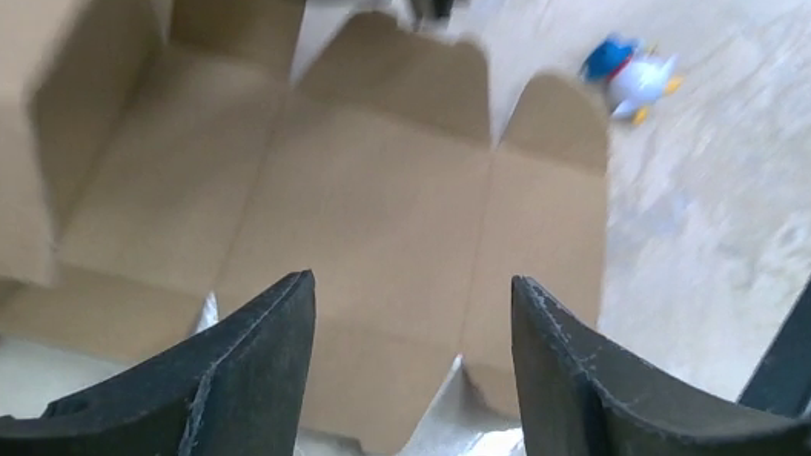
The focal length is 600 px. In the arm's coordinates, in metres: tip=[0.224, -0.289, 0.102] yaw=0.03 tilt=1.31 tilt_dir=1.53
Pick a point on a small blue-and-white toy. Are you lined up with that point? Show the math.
Small blue-and-white toy: pixel (641, 77)
Going straight down, the gripper lands at: (359, 361)
Offset right in the picture ≈ 0.133 m
Offset up in the picture ≈ 0.144 m
Picture right, in the arm's axes = (cos(yaw), sin(yaw)) = (cos(0.03), sin(0.03)) = (1.000, 0.030)
Picture up, in the arm's axes = (-sin(yaw), cos(yaw)) = (-0.030, 1.000)
Move = offset right · picture right + offset up · picture up = 0.133 · (1.000, 0.030) + 0.144 · (-0.030, 1.000) = (0.129, 0.148) m
Goal = tip + move = (0.224, -0.289) + (0.129, 0.148) = (0.353, -0.141) m
Length of the move = √(0.129² + 0.148²) = 0.196 m
Lined up (within 0.02 m)? 0.196 ≥ 0.02, so no
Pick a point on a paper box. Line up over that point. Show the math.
Paper box: pixel (235, 177)
Going straight down, the gripper lands at: (359, 361)
Offset right in the picture ≈ -0.057 m
Offset up in the picture ≈ 0.072 m
Picture right, in the arm's axes = (cos(yaw), sin(yaw)) = (cos(0.03), sin(0.03)) = (1.000, 0.030)
Picture up, in the arm's axes = (-sin(yaw), cos(yaw)) = (-0.030, 1.000)
Move = offset right · picture right + offset up · picture up = -0.057 · (1.000, 0.030) + 0.072 · (-0.030, 1.000) = (-0.059, 0.070) m
Goal = tip + move = (0.224, -0.289) + (-0.059, 0.070) = (0.165, -0.219) m
Length of the move = √((-0.059)² + 0.070²) = 0.092 m
Lined up before the move (within 0.02 m)? 0.092 ≥ 0.02, so no
